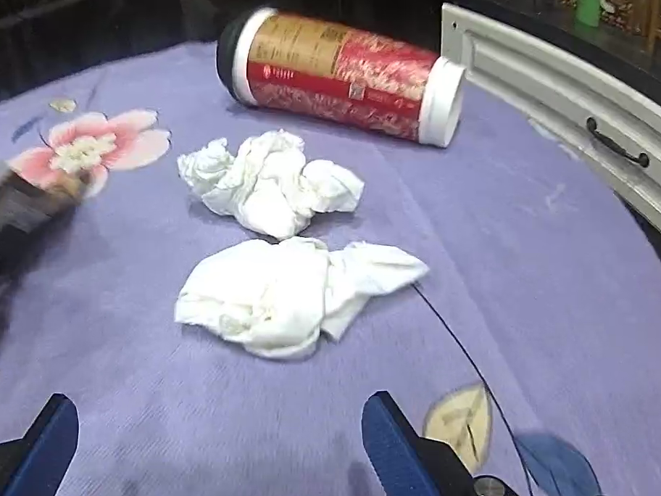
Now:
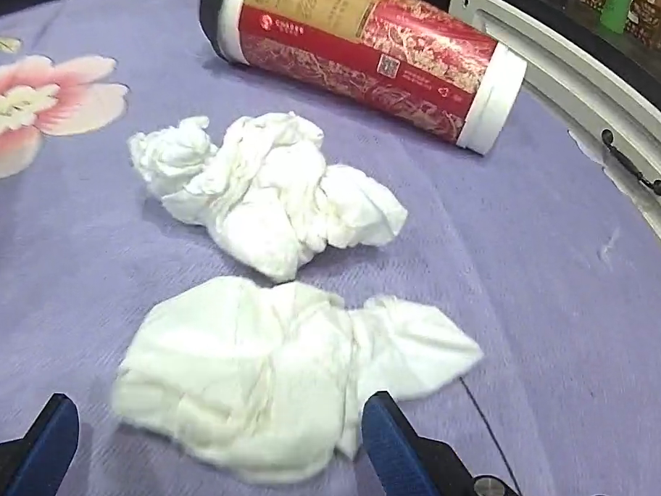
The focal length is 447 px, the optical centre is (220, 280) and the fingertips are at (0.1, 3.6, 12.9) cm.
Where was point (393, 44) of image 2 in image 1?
[357, 74]
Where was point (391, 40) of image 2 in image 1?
[356, 71]
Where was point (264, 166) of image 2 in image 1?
[264, 165]
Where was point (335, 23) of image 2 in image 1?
[315, 65]
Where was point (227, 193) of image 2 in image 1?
[243, 185]
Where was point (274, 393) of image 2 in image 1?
[278, 295]
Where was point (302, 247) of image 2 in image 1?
[296, 215]
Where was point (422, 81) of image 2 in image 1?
[382, 98]
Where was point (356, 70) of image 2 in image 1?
[335, 98]
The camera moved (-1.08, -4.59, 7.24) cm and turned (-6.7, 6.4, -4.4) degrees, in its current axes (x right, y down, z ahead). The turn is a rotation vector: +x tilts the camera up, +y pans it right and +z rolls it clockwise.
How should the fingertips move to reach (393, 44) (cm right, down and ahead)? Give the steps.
In image 1: (357, 74)
Lens distortion: large, but it mostly cancels out here
With the camera's turn undone = (357, 74) rotated by (6.7, -6.4, 4.4) degrees = (328, 24)
Parallax in x = 328 − 393 = -65 px
Pixels from centre = 328 − 220 = 108 px
Depth = (focal length × move right − pixels from centre × move ahead) / parallax = (447 × (-1.08) − 108 × 7.24) / (-65) = (-482.76 − 781.92) / (-65) = -1264.68 / (-65) = 19.5 cm
Right of the camera ≈ 8.9 cm
Down from the camera ≈ -12.3 cm
From the fingertips = (right, down, depth) − fingertips = (8.9, -12.3, 19.5) − (0.1, 3.6, 12.9) = (8.8, -15.9, 6.6) cm
Between the fingers? no
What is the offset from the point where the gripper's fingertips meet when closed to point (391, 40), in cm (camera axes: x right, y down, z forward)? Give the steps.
In image 1: (356, 71)
Lens distortion: too large to triangulate
Depth ≈ 18.5 cm
Right of the camera ≈ 8.5 cm
Down from the camera ≈ -11.8 cm
From the fingertips = (right, down, depth) − fingertips = (8.5, -11.8, 18.5) − (0.1, 3.6, 12.9) = (8.4, -15.4, 5.6) cm
Between the fingers? no
